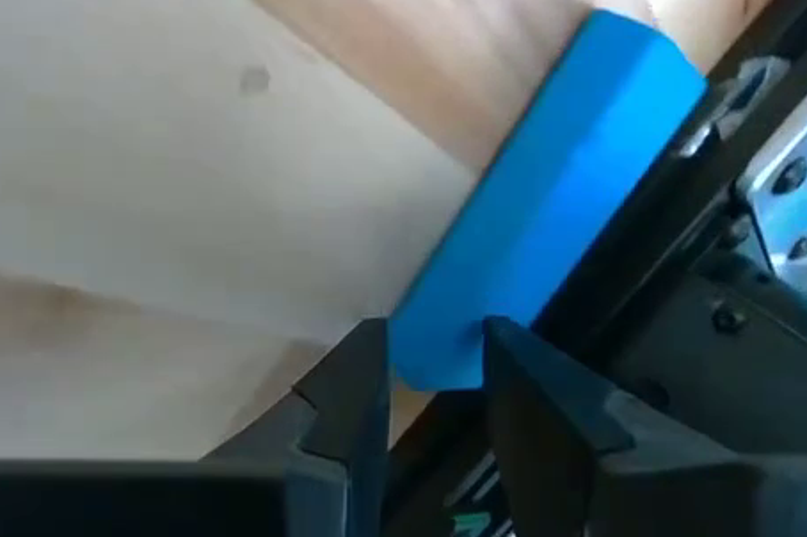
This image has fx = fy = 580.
In end-effector terms, how much left/right and up/down until the tool tip points at the blue block at (x=623, y=88)? Round it. Use a full sentence.
To point right at the blue block at (x=623, y=88), I need to shift 1 inch right and 2 inches up.
